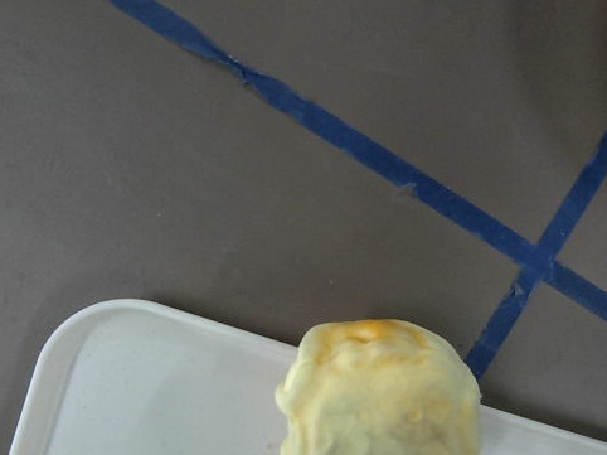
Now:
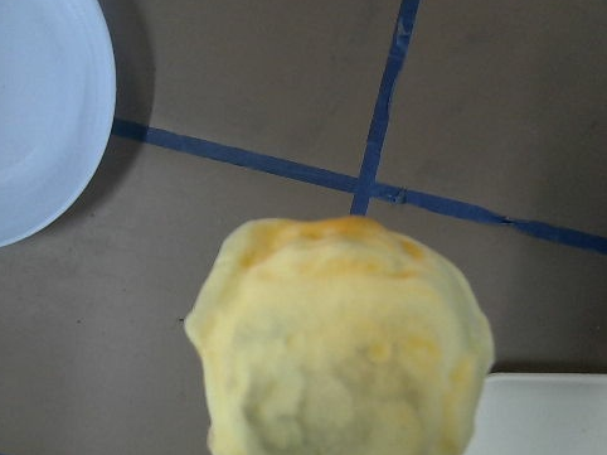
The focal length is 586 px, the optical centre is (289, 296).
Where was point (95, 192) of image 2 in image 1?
out of view
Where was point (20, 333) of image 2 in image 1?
out of view
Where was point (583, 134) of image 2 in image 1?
out of view
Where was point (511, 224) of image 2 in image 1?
[235, 70]
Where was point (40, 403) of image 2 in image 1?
out of view
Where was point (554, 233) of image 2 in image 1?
[297, 106]
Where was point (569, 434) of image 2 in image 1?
[244, 444]
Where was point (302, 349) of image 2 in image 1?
moved
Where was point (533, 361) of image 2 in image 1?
[217, 304]
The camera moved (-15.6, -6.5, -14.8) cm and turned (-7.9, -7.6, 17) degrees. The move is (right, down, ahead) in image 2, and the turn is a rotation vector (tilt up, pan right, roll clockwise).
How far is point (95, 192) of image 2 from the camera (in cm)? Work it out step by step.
Match in image 1: out of view, so can't triangulate
Depth: about 36.6 cm
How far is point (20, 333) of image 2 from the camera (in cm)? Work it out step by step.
Match in image 1: out of view, so can't triangulate
Depth: about 38.4 cm
